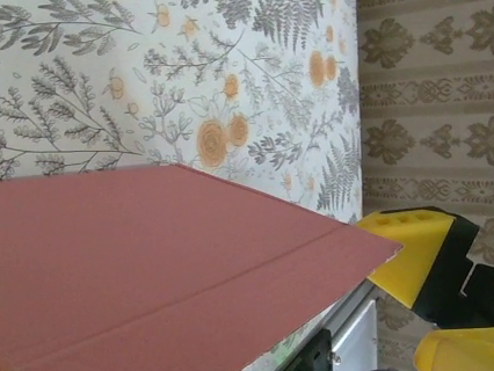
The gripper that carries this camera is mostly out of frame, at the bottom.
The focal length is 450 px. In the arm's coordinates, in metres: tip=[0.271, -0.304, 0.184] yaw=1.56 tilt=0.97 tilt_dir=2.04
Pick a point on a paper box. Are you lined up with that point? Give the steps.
Paper box: at (109, 296)
Where the gripper would land, going straight down: (105, 333)
Gap right in the image ~ 0.016 m
Gap up in the image ~ 0.003 m
Image right, in the arm's axes = (cos(yaw), sin(yaw)) = (cos(1.56), sin(1.56)) = (0.011, 1.000)
Image up, in the arm's axes = (-sin(yaw), cos(yaw)) = (-1.000, 0.011)
Move = gap right * image right + gap up * image up = 0.016 * (0.011, 1.000) + 0.003 * (-1.000, 0.011) = (-0.003, 0.016) m
Target = tip + move = (0.271, -0.304) + (-0.003, 0.016) = (0.268, -0.288) m
Length of the move = sqrt((-0.003)**2 + 0.016**2) = 0.016 m
Lined up (within 0.02 m)? 0.016 < 0.02, so yes
